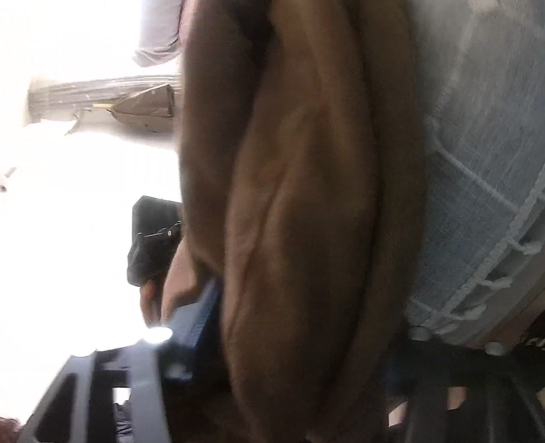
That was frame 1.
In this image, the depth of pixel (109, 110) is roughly 7.0 feet.
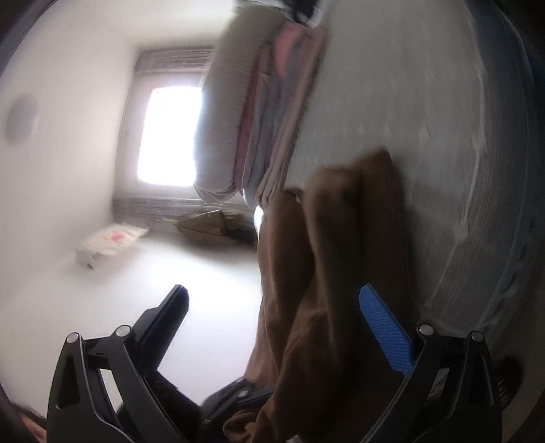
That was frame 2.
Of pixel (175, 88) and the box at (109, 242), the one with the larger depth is pixel (175, 88).
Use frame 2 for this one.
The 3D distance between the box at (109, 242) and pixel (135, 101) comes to 6.6 feet.
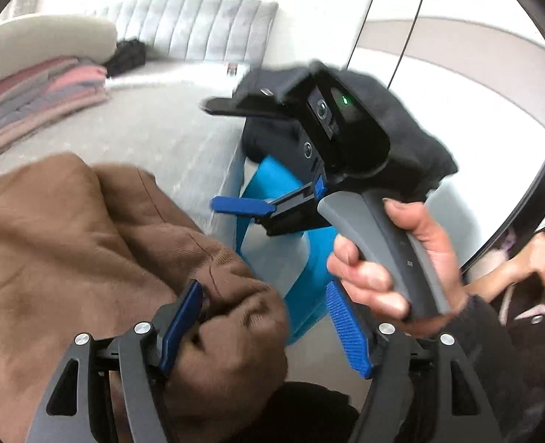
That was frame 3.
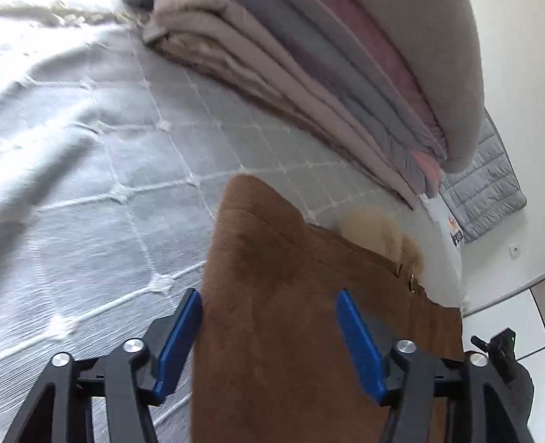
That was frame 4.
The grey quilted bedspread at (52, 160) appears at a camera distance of 0.5 feet.
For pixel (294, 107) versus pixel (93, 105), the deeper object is pixel (294, 107).
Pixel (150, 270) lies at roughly 0.6 feet from the camera.
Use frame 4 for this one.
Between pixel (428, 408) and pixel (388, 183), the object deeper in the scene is pixel (388, 183).
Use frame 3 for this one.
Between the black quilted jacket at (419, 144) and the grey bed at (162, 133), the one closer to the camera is the black quilted jacket.
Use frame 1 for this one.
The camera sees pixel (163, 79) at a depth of 7.2 feet.
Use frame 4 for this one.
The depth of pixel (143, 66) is 0.9 feet.
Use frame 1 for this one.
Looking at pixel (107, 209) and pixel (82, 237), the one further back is pixel (107, 209).
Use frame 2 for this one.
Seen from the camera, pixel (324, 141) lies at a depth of 1.4 feet.
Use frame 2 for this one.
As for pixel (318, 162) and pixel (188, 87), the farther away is pixel (188, 87).
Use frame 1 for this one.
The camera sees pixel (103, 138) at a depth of 6.9 feet.
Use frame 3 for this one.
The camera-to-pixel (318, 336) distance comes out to 3.1 feet.
